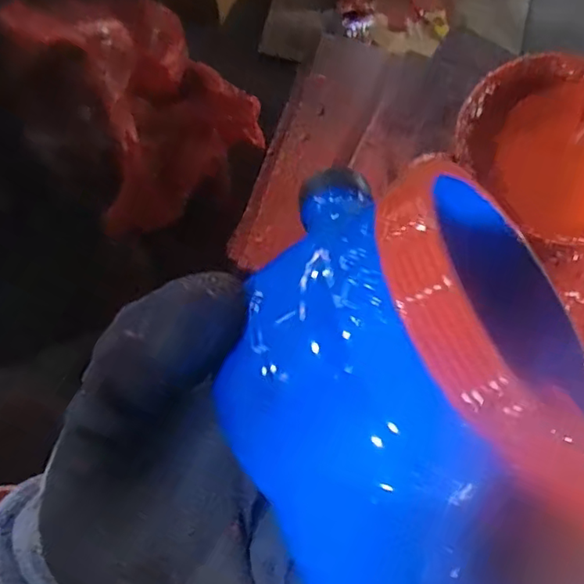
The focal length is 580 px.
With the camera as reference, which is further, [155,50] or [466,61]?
[155,50]

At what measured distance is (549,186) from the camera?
1.302ft

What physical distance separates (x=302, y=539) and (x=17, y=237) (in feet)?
2.473

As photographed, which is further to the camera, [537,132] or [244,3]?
[244,3]

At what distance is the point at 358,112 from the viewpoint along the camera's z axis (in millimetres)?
522

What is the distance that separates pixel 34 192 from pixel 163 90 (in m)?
0.276

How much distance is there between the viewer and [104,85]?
520 millimetres

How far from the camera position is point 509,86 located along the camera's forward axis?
38.9cm

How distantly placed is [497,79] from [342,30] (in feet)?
1.706

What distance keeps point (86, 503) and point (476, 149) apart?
1.076 ft

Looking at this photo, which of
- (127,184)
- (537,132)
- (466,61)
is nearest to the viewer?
(537,132)

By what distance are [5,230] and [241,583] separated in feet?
2.301

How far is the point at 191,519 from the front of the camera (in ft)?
0.581

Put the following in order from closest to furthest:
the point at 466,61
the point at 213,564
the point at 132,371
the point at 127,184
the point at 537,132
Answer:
the point at 132,371 < the point at 213,564 < the point at 537,132 < the point at 466,61 < the point at 127,184

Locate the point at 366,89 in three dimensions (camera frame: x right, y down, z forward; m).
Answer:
(0.066, -0.180, 0.522)

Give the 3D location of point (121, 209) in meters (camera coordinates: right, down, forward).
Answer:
(-0.165, -0.080, 0.567)

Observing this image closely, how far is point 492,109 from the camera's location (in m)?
0.389

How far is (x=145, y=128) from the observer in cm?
62.7

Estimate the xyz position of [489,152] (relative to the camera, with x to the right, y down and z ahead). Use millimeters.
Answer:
(133, -93, 390)

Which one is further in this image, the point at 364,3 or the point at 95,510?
the point at 364,3

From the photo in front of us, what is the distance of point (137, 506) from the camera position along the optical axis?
0.551 ft

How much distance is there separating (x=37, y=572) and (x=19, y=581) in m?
0.011

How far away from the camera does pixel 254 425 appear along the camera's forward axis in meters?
0.143
